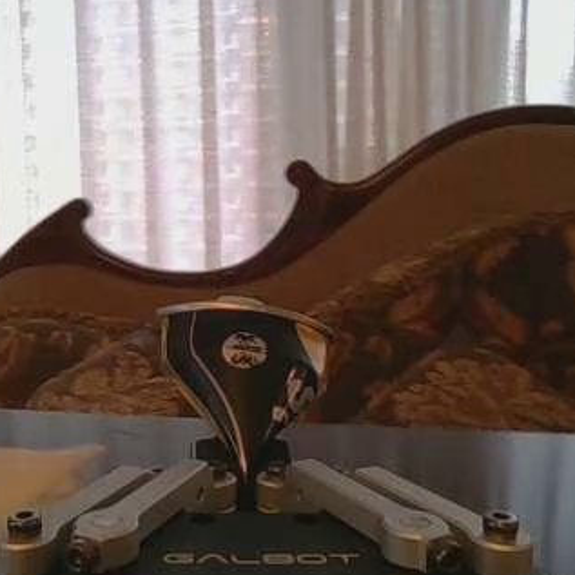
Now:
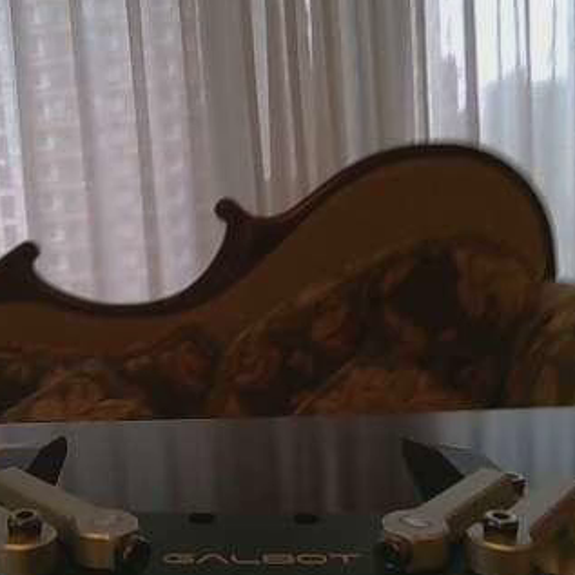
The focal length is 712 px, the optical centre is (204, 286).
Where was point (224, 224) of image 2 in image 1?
[294, 189]
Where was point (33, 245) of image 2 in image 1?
[85, 202]
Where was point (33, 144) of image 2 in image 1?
[90, 96]
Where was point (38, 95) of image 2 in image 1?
[98, 43]
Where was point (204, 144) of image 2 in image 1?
[273, 103]
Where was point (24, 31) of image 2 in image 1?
out of view
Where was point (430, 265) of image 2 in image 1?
[537, 246]
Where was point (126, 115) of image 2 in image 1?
[190, 68]
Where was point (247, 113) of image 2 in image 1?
[323, 71]
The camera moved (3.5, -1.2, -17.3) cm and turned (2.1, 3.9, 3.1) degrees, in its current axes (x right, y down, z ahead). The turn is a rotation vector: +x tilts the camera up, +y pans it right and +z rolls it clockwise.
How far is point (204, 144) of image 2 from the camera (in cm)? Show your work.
Same point in image 1: (273, 103)
Lens distortion: small
Without the rotation = (273, 103) rotated by (-2.1, -3.9, -3.1) degrees = (215, 129)
Shift in y = 129 - 144 = -15 px
Pixels from centre = 129 - 286 = -157 px
Depth = (focal length * move down - pixels from centre * move ahead) / shift = (712 * (-1.2) - (-157) * (-17.3)) / (-15) = (-854.4 - 2716.1) / (-15) = -3570.5 / (-15) = 238.0 cm
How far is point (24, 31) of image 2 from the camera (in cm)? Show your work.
Same point in image 1: out of view, so can't triangulate
Depth by eye ~ 242.6 cm
